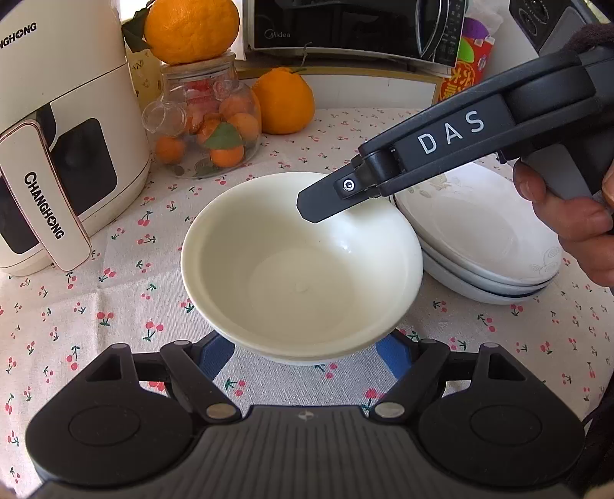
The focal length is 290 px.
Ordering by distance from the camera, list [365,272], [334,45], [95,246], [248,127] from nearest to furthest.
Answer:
[365,272]
[95,246]
[248,127]
[334,45]

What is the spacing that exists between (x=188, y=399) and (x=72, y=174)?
0.743ft

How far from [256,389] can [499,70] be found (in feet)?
3.463

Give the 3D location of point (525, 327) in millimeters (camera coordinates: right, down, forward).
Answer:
(181, 55, 178)

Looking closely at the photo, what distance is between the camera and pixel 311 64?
0.433 m

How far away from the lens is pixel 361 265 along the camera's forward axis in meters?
0.155

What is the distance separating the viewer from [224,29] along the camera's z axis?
19.0 cm

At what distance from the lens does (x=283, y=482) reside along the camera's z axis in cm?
4.0

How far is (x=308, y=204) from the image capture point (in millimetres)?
139

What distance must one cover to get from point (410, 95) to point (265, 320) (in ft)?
2.026

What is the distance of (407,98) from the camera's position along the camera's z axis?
0.534 meters

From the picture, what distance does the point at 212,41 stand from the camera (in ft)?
0.632

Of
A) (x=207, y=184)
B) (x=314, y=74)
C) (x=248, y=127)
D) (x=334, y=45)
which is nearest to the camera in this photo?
(x=207, y=184)

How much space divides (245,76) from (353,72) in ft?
0.686

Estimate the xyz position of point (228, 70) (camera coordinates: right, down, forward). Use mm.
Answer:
(-80, -201, 244)

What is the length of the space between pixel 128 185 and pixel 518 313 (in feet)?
1.227

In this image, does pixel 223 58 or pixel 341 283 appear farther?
pixel 223 58

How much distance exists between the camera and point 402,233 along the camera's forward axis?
5.42 inches

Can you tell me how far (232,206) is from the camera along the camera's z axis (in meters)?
0.149

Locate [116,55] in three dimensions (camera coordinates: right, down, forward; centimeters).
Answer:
(-16.7, -18.3, 16.1)

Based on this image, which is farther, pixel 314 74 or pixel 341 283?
pixel 314 74

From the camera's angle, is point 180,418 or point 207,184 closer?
point 180,418

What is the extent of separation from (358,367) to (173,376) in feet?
0.382
